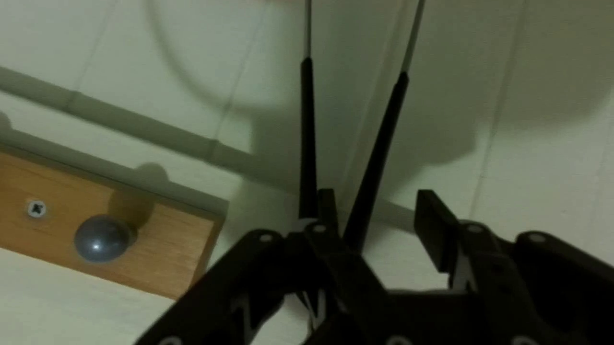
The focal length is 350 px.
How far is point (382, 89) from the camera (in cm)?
22.9
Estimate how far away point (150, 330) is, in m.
0.081
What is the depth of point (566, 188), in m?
0.240
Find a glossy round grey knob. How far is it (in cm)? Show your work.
Position in the image: (105, 236)
Endpoints: (84, 221), (120, 255)
Span in pixels = √((120 − 84)² + (255 − 221)²) = 50 px
Real span ≈ 1.9 cm
Depth = focal length × real span / span in pixels = 350 × 1.9 / 50 = 13.3 cm
